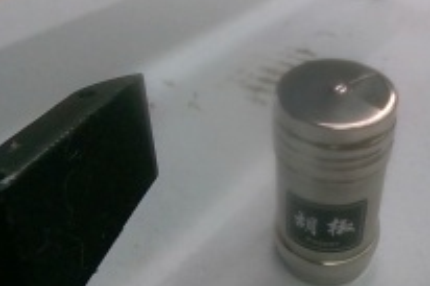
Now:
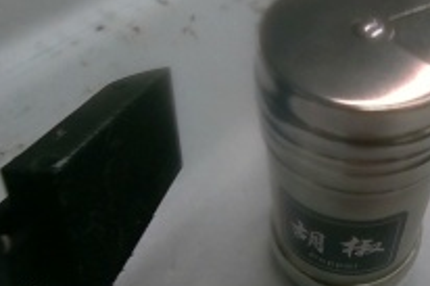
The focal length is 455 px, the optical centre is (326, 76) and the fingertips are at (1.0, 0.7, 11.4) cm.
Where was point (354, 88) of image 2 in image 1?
[331, 118]
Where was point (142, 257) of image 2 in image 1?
[180, 265]
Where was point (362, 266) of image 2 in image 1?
[341, 243]
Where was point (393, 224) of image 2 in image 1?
[359, 208]
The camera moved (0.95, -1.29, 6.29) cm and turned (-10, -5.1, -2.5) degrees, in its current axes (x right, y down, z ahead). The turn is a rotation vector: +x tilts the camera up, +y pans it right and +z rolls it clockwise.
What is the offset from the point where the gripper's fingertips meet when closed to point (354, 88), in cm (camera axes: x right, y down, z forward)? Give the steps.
In image 1: (331, 118)
Lens distortion: small
Corrected for the turn = (331, 118) rotated by (10, 5.1, 2.5) degrees = (372, 39)
Disparity in y = 39 − 88 = -49 px
Pixels from centre = 39 − 76 = -37 px
Depth = (focal length × move down − pixels from centre × move ahead) / disparity = (455 × (-1.29) − (-37) × 6.29) / (-49) = (-586.95 − (-232.73)) / (-49) = -354.22 / (-49) = 7.2 cm
Right of the camera = (x − centre x) × depth / focal length = (354 − 326) × 7.2 / 455 = 0.4 cm
Down from the camera = (y − centre y) × depth / focal length = (88 − 76) × 7.2 / 455 = 0.2 cm
From the fingertips = (right, down, depth) − fingertips = (0.4, 0.2, 7.2) − (1.0, 0.7, 11.4) = (-0.6, -0.5, -4.2) cm
Between the fingers? maybe
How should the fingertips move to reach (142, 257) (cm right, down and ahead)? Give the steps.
In image 1: (180, 265)
Lens distortion: small
Corrected for the turn = (180, 265) rotated by (10, 5.1, 2.5) degrees = (224, 169)
Disparity in y = 169 − 257 = -88 px
Pixels from centre = 169 − 76 = 93 px
Depth = (focal length × move down − pixels from centre × move ahead) / disparity = (455 × (-1.29) − 93 × 6.29) / (-88) = (-586.95 − 584.97) / (-88) = -1171.92 / (-88) = 13.3 cm
Right of the camera = (x − centre x) × depth / focal length = (142 − 326) × 13.3 / 455 = -5.4 cm
Down from the camera = (y − centre y) × depth / focal length = (257 − 76) × 13.3 / 455 = 5.3 cm
From the fingertips = (right, down, depth) − fingertips = (-5.4, 5.3, 13.3) − (1.0, 0.7, 11.4) = (-6.4, 4.6, 1.9) cm
Between the fingers? no
